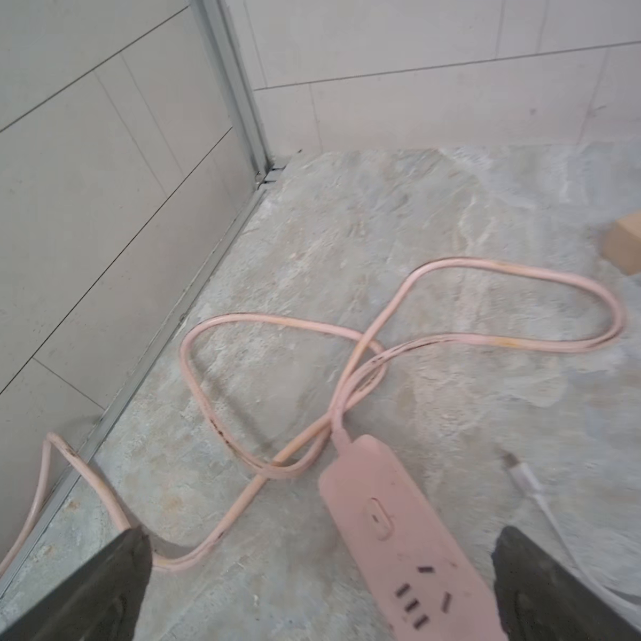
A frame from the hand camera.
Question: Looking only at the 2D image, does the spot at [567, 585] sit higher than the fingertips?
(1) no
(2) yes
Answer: (1) no

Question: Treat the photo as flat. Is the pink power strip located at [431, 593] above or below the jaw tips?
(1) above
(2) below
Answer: (2) below

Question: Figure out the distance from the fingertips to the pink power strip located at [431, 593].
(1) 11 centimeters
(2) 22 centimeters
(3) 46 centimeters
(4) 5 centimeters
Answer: (1) 11 centimeters

